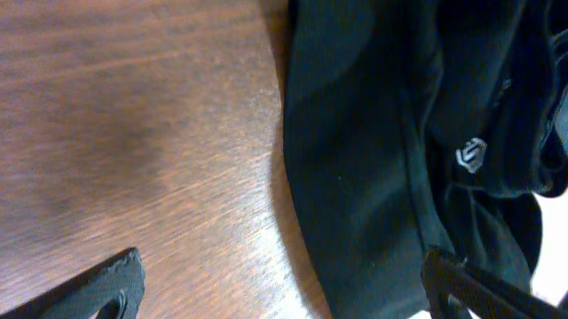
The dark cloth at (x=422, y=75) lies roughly 12.6 centimeters from the fingertips.
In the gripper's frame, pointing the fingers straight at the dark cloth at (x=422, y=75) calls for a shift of 7.6 centimeters right and 4.5 centimeters up.
